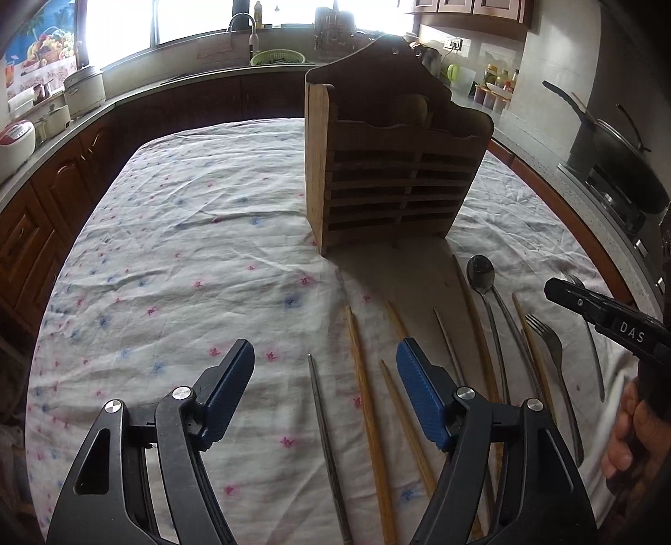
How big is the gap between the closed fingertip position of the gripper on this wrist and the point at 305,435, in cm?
6.0

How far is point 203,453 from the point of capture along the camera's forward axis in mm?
116

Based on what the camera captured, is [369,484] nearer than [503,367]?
Yes

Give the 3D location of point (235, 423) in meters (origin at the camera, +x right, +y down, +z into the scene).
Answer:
(-0.053, 0.089, 0.132)

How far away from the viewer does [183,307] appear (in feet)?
0.587

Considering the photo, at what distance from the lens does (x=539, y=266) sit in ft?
0.784

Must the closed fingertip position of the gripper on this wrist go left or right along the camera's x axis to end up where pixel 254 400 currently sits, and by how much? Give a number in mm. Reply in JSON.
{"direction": "left", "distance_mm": 42}

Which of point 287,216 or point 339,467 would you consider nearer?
point 339,467

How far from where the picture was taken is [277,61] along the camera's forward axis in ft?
3.568

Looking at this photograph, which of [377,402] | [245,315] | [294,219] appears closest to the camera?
[377,402]

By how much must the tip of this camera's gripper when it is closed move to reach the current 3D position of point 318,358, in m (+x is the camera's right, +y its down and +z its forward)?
(-0.003, 0.020, 0.033)

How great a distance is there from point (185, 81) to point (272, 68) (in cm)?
42.6

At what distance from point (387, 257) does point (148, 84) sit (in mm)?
1865

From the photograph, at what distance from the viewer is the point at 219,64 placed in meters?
1.144

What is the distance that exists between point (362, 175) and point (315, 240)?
8.0cm

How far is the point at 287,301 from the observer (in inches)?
7.50

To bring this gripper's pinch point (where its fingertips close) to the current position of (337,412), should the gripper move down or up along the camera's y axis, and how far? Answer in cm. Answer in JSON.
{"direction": "down", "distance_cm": 4.9}

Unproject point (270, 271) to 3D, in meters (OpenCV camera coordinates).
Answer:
(-0.042, -0.003, 0.206)

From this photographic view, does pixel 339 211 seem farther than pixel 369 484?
Yes

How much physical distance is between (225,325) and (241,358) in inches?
3.17

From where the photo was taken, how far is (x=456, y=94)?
0.854 metres

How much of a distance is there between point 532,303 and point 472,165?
0.155 metres

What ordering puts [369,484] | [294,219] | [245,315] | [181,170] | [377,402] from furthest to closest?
[181,170] > [294,219] > [245,315] > [377,402] > [369,484]

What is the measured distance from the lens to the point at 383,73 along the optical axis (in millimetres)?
161

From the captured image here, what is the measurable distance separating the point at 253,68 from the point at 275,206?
3.727 ft

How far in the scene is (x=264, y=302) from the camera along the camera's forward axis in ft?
0.618

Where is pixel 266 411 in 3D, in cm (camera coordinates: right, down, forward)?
(-3.4, 8.3, 13.9)
